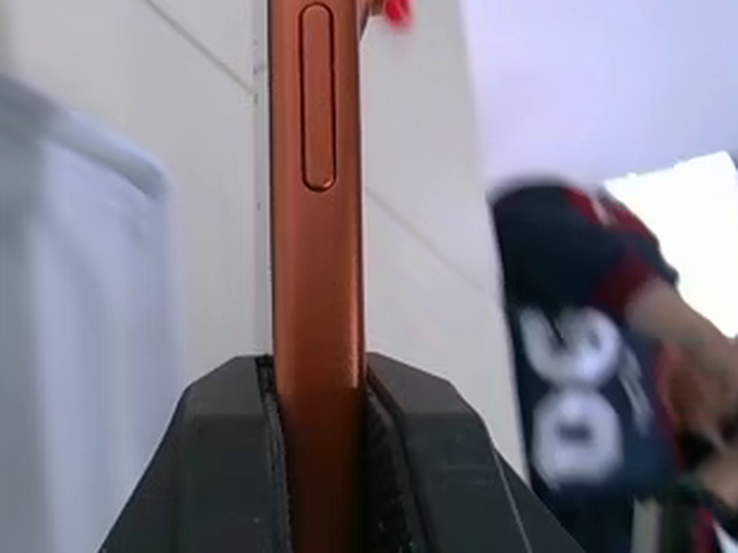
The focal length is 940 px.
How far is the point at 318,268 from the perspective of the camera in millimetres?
85

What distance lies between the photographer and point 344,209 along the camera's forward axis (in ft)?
0.280

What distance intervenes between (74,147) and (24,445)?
3.56 inches

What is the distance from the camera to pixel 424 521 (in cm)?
6.7

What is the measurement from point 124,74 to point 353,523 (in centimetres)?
24.2

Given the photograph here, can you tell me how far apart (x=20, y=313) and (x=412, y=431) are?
170 millimetres

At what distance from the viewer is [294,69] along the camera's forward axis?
0.086 meters

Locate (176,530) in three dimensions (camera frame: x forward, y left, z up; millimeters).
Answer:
(67, 14, -19)

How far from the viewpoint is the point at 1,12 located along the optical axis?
9.49 inches

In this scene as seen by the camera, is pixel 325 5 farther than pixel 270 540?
Yes

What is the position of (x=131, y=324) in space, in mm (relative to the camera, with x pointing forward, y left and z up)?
(266, 69, -14)

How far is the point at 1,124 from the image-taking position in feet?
0.755

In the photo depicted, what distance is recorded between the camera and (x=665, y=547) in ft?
0.778

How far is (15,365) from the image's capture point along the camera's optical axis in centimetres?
21.5

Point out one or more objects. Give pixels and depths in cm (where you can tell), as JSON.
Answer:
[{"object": "person", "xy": [649, 372]}, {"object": "phone", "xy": [313, 88], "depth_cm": 8.6}]

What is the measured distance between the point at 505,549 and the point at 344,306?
0.027 metres
